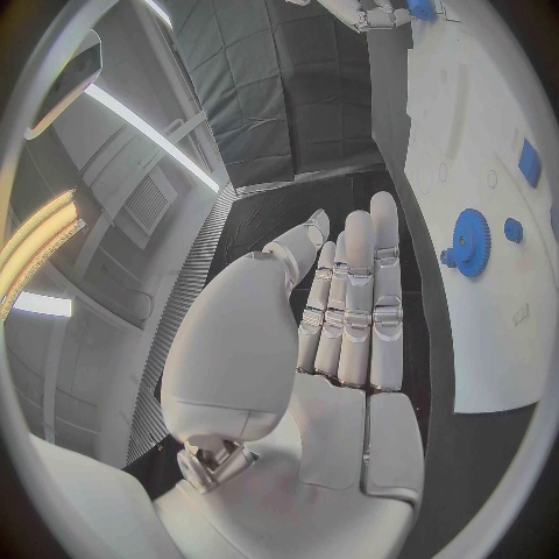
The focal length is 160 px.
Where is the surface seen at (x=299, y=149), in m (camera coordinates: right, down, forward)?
(0.132, -0.790, 1.045)

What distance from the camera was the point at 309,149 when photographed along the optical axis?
1041 mm

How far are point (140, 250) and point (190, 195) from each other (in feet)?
3.072

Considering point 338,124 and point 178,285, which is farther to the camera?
point 178,285

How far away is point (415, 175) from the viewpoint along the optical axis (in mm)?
229

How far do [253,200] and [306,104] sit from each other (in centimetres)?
80.8

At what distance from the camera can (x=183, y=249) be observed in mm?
1563

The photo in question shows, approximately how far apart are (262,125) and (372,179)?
0.889 meters

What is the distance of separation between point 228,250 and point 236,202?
1.705ft

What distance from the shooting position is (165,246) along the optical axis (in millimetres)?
1594

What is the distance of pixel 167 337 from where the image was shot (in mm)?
1212

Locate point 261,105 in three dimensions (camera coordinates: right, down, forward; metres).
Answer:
(-0.133, -0.898, 0.780)

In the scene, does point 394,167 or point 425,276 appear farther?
point 394,167

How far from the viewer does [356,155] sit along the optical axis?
40.56 inches

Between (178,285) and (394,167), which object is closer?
(394,167)

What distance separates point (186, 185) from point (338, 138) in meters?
2.032

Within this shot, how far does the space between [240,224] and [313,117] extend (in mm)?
879

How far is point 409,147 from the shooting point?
232 mm

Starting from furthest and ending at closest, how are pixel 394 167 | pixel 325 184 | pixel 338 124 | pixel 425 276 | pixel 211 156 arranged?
pixel 211 156, pixel 325 184, pixel 338 124, pixel 394 167, pixel 425 276

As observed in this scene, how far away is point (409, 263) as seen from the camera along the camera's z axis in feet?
2.033

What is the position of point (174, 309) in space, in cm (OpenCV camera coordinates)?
(-103.1, 21.8, 130.5)

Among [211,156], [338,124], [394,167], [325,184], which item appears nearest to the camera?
[394,167]

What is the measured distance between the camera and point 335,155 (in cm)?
105.8
